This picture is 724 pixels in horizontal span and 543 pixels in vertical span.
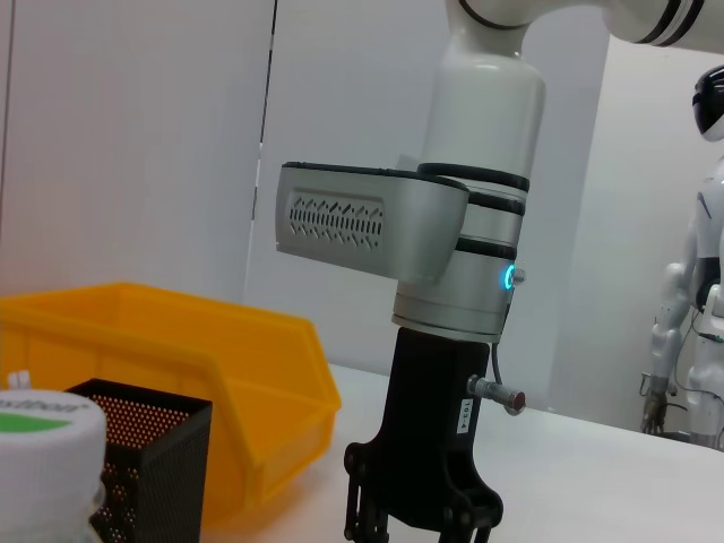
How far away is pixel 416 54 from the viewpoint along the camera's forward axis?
32.92 inches

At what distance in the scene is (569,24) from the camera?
30.98 inches

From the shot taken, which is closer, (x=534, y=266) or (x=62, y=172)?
(x=62, y=172)

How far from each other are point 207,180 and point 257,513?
1.420 ft

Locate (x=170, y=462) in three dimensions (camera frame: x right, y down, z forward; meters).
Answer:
(-0.085, 0.086, 0.319)

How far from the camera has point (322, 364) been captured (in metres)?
0.539

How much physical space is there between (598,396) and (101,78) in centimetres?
238.9

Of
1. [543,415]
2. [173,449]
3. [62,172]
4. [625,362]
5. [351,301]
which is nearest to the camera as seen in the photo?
[173,449]

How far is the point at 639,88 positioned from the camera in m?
2.505

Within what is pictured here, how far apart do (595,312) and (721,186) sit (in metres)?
0.798

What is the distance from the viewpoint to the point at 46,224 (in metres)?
0.573

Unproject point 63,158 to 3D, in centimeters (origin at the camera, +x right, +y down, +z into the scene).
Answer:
(-24.2, -9.7, 58.0)

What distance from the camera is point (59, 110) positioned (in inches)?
22.31

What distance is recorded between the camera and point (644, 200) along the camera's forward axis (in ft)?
8.266

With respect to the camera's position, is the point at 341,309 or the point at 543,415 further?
the point at 341,309

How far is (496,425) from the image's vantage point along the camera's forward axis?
72.7 centimetres

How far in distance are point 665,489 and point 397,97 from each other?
518 mm

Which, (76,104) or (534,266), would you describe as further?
(534,266)

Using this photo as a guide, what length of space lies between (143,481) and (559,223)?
2.049ft

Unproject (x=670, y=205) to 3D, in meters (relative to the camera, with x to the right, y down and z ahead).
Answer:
(1.131, -0.249, 2.494)

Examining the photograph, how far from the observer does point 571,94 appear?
0.792m

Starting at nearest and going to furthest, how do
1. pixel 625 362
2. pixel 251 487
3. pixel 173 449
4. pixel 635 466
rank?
pixel 173 449, pixel 251 487, pixel 635 466, pixel 625 362

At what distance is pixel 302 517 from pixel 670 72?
246.7 cm
